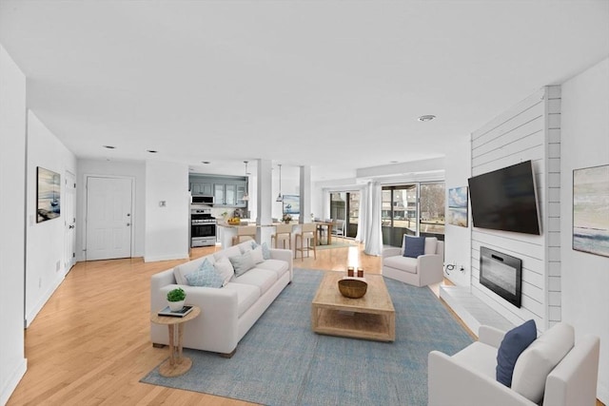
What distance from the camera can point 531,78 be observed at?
7.68 ft

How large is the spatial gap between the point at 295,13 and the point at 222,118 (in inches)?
82.8

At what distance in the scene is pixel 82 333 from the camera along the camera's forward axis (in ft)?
9.99

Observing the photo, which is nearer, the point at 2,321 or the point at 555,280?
the point at 2,321

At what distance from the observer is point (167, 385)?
86.1 inches

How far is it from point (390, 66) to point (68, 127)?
436 cm

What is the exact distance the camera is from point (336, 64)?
6.91ft

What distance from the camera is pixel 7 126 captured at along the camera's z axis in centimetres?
204

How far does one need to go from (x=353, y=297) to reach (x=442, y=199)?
15.1ft

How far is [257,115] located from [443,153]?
4.01 m

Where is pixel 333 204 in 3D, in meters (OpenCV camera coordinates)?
(1.23, 0.08, 11.59)

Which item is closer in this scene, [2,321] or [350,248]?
[2,321]

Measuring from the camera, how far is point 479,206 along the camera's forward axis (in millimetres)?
3699

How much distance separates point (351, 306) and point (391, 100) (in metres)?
2.24

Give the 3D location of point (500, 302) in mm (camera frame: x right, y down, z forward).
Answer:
(2396, 1224, 3359)

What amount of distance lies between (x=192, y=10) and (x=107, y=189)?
265 inches

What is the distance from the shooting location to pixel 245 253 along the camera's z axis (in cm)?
414

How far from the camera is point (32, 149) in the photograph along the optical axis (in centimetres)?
341

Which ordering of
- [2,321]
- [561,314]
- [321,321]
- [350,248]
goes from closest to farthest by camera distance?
1. [2,321]
2. [561,314]
3. [321,321]
4. [350,248]

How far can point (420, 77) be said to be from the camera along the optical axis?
2307 mm

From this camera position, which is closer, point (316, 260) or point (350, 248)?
point (316, 260)

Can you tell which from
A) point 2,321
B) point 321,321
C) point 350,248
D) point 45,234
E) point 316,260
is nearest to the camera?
point 2,321

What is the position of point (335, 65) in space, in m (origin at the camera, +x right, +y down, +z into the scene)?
(0.24, -1.07, 2.12)
